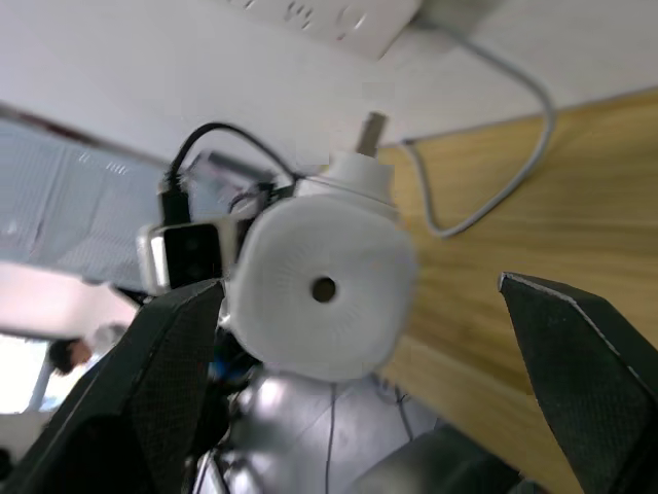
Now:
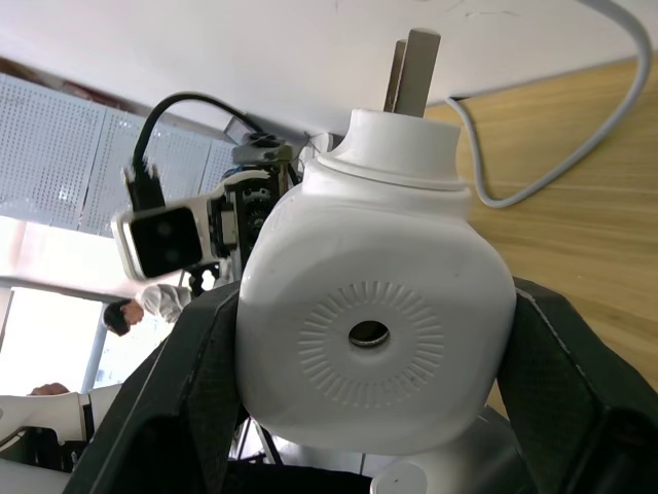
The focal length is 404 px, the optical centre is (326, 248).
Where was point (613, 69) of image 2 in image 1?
[530, 121]
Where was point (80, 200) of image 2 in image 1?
[32, 234]
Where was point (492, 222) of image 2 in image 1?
[440, 250]
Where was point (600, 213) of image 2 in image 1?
[526, 239]
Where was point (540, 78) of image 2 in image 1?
[475, 126]
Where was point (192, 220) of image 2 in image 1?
moved
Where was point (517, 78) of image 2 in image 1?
[456, 126]
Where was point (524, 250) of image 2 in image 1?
[467, 273]
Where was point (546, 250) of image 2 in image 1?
[484, 272]
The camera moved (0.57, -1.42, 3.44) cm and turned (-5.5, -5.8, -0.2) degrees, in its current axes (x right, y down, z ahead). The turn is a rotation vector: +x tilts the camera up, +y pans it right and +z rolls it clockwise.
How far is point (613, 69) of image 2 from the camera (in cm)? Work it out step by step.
Match in image 1: (530, 121)
Lens distortion: too large to triangulate
Depth by eye ≈ 31.8 cm
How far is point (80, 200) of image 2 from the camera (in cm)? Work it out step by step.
Match in image 1: (32, 234)
Lens distortion: small
With the camera's turn undone = (32, 234) rotated by (5.5, 5.8, 0.2) degrees = (89, 196)
Shift in x = 89 - 80 = 9 px, too small to triangulate
Depth by eye ≈ 134.3 cm
